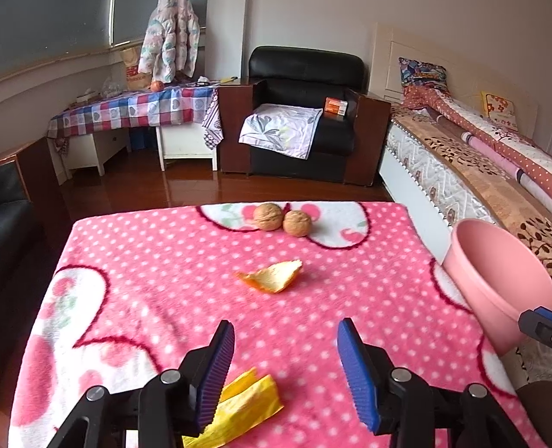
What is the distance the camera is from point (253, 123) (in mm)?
1342

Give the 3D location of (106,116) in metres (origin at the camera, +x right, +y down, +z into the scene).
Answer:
(-1.062, -0.716, 1.338)

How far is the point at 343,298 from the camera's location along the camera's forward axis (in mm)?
268

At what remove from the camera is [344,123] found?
1.418 metres

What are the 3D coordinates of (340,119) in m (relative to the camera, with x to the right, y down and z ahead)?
(0.375, -0.631, 1.475)

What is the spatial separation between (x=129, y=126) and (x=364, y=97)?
134.9cm

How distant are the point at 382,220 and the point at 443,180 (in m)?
0.633

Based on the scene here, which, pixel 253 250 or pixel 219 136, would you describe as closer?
pixel 253 250

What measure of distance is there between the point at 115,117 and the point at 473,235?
1.796 meters

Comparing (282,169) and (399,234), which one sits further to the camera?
(282,169)

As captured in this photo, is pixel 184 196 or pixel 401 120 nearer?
pixel 401 120

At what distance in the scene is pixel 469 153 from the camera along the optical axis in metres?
0.817

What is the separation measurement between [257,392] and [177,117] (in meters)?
1.522

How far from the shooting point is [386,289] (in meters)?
0.279

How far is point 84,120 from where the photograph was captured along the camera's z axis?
4.371 feet

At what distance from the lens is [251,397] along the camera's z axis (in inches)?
6.26

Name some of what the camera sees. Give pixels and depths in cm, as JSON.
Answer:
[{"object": "pink bin", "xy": [497, 277], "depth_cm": 37.5}, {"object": "black armchair", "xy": [337, 134], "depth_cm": 135.8}, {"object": "checked-cloth table", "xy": [133, 110], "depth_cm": 132.7}, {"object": "pink dotted blanket", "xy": [151, 277], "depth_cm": 27.2}, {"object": "bed", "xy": [506, 173], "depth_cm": 69.8}, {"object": "orange peel", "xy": [271, 276], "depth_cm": 27.9}]

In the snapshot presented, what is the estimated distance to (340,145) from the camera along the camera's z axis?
54.21 inches
